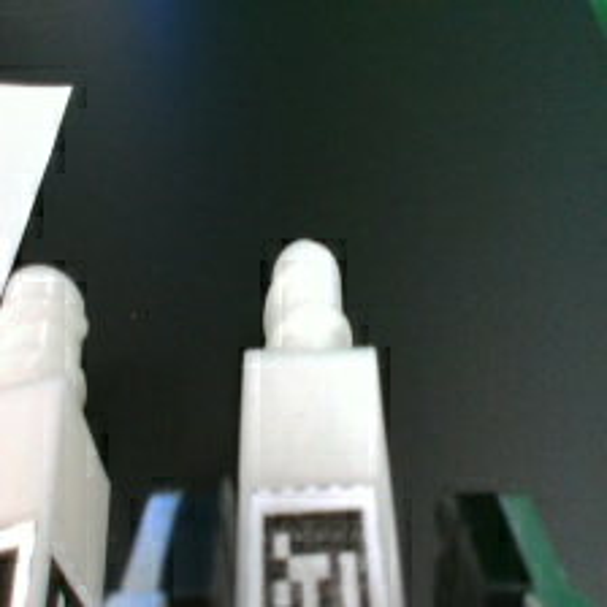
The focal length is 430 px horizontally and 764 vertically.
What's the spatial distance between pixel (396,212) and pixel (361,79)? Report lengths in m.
0.050 m.
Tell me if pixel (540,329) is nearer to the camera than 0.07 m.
Nope.
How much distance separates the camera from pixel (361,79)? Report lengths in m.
0.192 m.
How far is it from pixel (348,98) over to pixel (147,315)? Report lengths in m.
0.099 m.
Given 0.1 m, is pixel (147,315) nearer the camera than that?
Nope.
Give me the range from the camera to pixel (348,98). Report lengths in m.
0.186 m.
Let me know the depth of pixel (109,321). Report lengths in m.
0.138 m.
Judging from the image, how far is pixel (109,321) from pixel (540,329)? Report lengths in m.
0.140 m.
